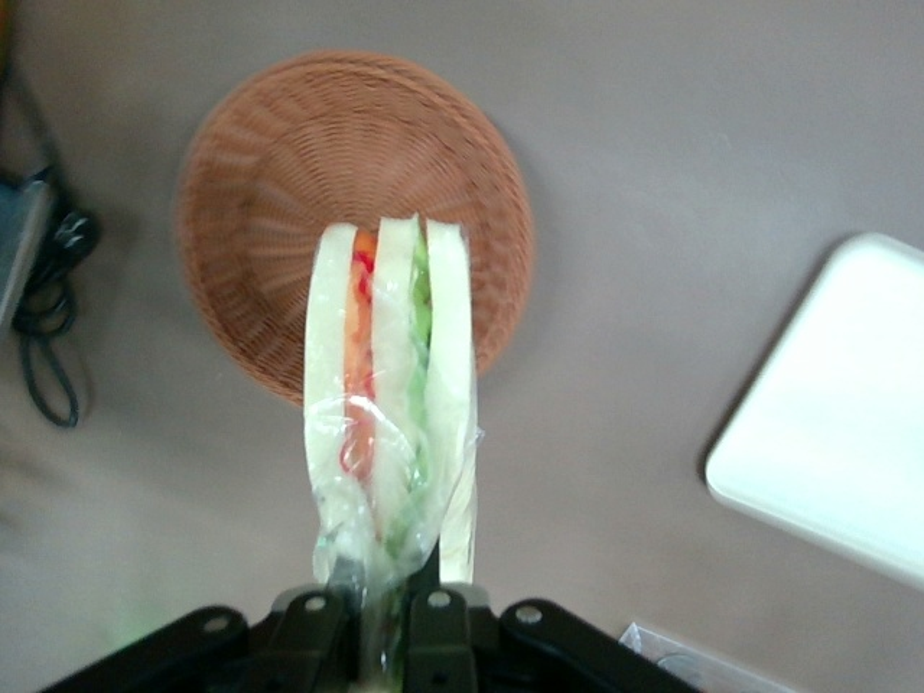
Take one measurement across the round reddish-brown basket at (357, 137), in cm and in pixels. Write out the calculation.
Physical size: about 28.5 cm
Edges: (180, 249), (525, 191)
Size in pixels = sqrt((525 - 180)^2 + (249 - 191)^2) = 350 px
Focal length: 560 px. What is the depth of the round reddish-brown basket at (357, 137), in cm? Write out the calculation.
Distance from the camera = focal length * physical size / size in pixels = 560 * 28.5 / 350 = 45.6 cm
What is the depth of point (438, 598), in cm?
11.9
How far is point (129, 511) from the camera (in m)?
0.61
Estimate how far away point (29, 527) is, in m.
0.63
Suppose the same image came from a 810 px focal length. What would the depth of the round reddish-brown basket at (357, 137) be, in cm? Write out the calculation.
Distance from the camera = focal length * physical size / size in pixels = 810 * 28.5 / 350 = 66.0 cm
